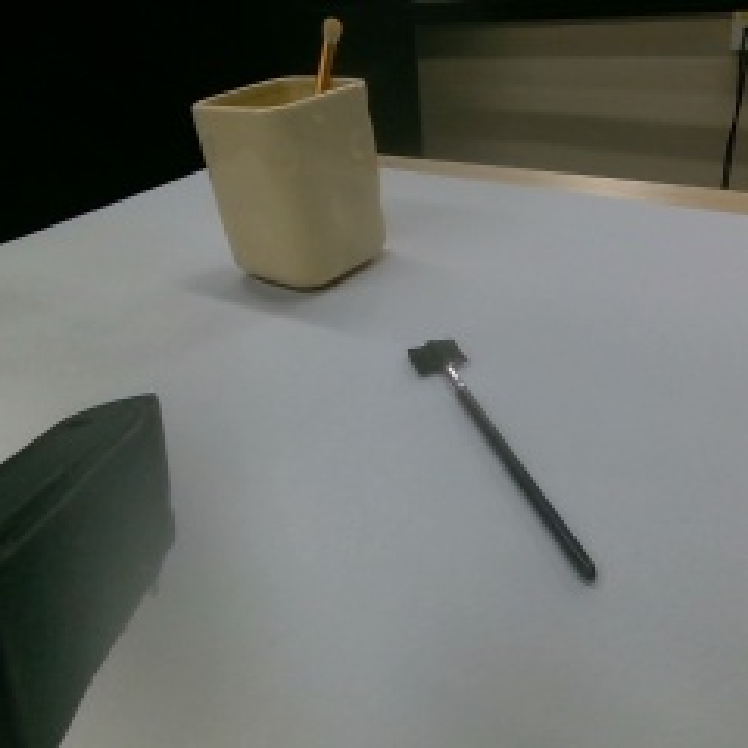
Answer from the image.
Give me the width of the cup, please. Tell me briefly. For the cup, the width is 98 mm.
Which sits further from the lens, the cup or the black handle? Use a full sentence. Ranking the black handle and the cup by depth, the farther comes out as the cup.
